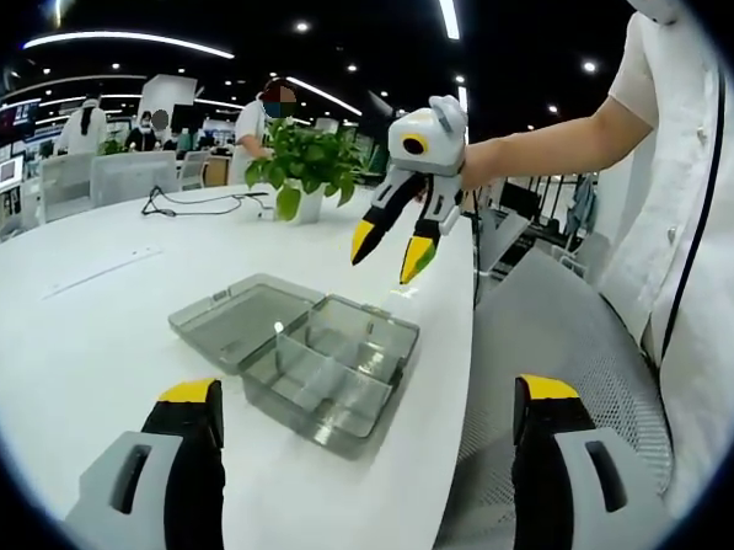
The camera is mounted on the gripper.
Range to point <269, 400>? I'd estimate 17.1 cm.
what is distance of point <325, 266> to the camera It's about 49.4 cm away.
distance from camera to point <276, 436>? 17.3 cm, roughly.
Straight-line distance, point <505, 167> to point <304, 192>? It's about 53.1 cm.
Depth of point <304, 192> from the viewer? Point <304, 192> sits about 67.3 cm away.
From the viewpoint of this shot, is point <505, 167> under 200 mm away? Nope
